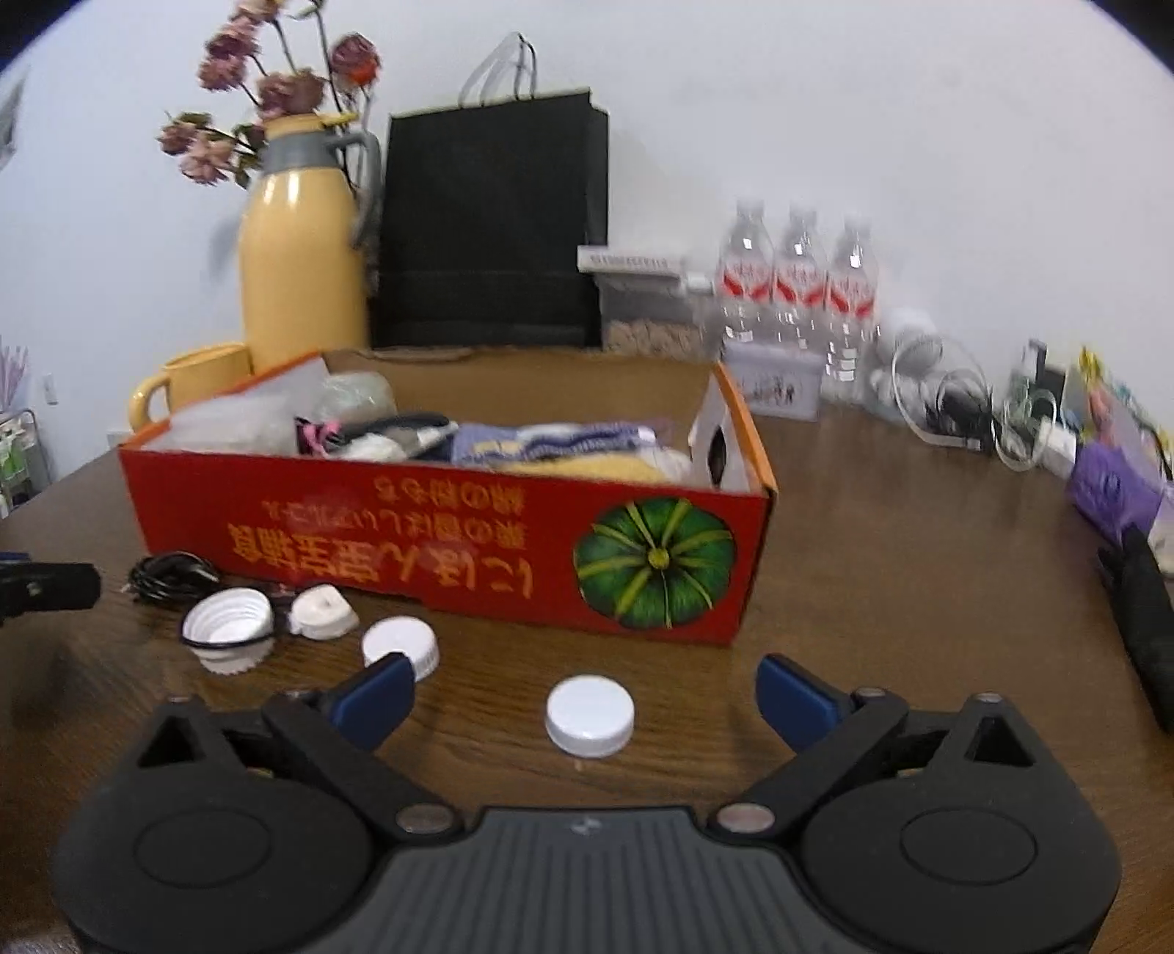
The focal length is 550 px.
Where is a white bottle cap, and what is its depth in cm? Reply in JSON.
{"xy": [588, 710], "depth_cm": 17.1}
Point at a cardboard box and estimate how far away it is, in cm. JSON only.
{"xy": [662, 561], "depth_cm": 19.5}
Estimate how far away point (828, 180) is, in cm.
49.5
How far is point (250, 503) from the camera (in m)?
0.210
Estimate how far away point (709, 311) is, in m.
0.557
